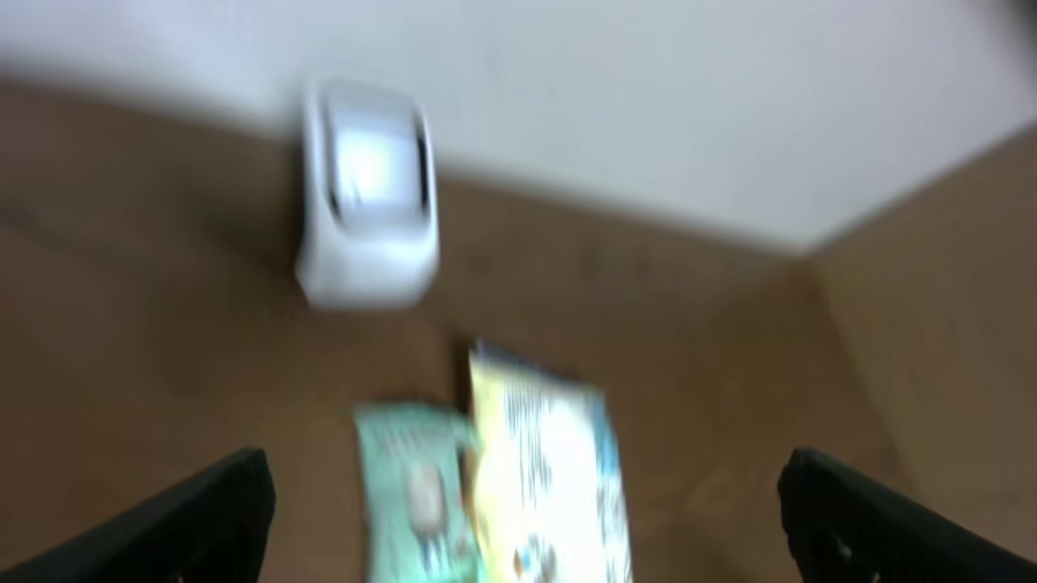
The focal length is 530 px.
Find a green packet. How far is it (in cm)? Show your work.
Location: (415, 436)
Edge pixels: (366, 495), (462, 491)
Size in pixels = sqrt((462 - 366)**2 + (495 - 491)**2) = 96 px
Real size ~ 5.8 cm
Depth = focal length * real size / size in pixels = 530 * 5.8 / 96 = 32.0 cm
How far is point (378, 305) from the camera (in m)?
0.388
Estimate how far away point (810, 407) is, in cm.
67.6
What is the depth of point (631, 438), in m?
0.473
